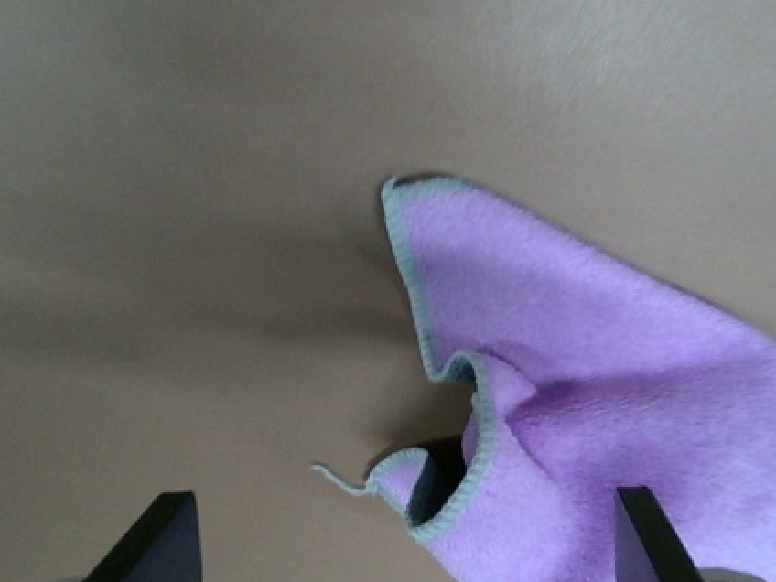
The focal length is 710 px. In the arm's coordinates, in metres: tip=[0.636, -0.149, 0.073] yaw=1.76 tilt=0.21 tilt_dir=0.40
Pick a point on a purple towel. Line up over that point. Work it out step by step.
Purple towel: at (612, 379)
Spot straight below the gripper: (411, 352)
Gap right in the image ≈ 0.065 m
Gap up in the image ≈ -0.007 m
Image right, in the arm's axes = (cos(yaw), sin(yaw)) = (cos(1.76), sin(1.76)) = (-0.188, 0.982)
Image up, in the arm's axes = (-sin(yaw), cos(yaw)) = (-0.982, -0.188)
Move = gap right × image right + gap up × image up = 0.065 × (-0.188, 0.982) + (-0.007) × (-0.982, -0.188) = (-0.005, 0.065) m
New position = tip + move = (0.636, -0.149) + (-0.005, 0.065) = (0.631, -0.084) m
Length of the move = √((-0.005)² + 0.065²) = 0.065 m
Already lined up (within 0.02 m)? 0.065 ≥ 0.02, so no
